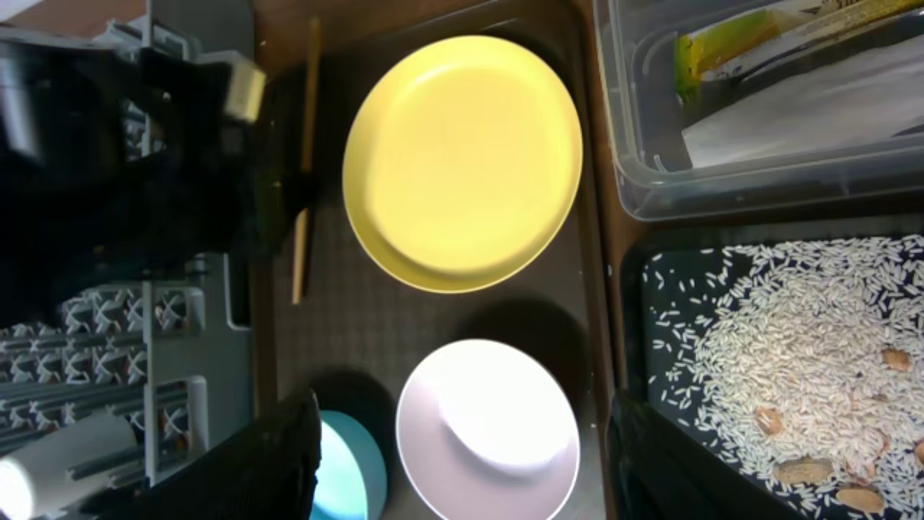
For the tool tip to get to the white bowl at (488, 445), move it 20 mm right, 184 mm down and 172 mm forward.
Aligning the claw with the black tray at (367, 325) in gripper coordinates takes 75 mm left and 136 mm down.
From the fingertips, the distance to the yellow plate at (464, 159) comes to 278 mm.
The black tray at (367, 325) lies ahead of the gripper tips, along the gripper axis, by 249 mm.
